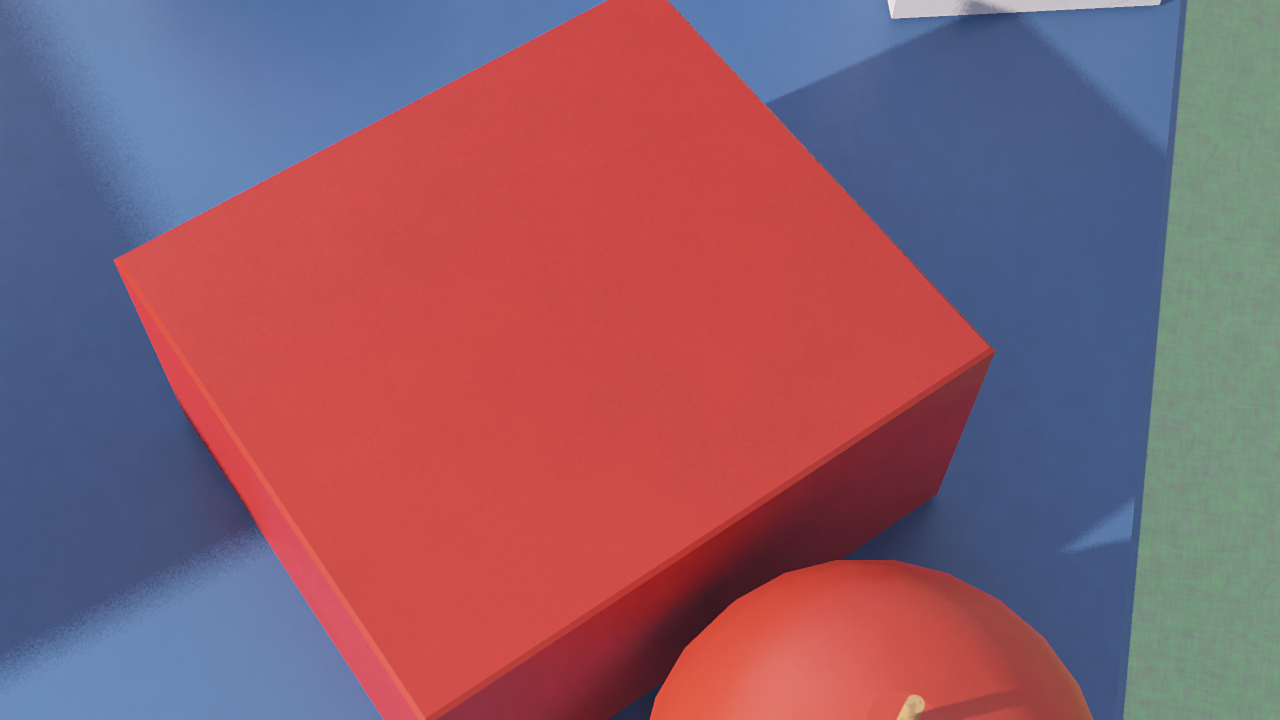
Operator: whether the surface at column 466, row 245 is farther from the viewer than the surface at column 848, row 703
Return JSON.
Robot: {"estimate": true}
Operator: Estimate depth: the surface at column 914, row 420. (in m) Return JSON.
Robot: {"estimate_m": 0.277}
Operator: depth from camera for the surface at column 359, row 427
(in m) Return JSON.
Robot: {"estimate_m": 0.265}
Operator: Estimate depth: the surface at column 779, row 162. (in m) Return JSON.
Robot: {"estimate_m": 0.293}
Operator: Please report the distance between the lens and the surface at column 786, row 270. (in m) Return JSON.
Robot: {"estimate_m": 0.282}
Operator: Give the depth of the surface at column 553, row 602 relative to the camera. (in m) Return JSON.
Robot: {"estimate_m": 0.252}
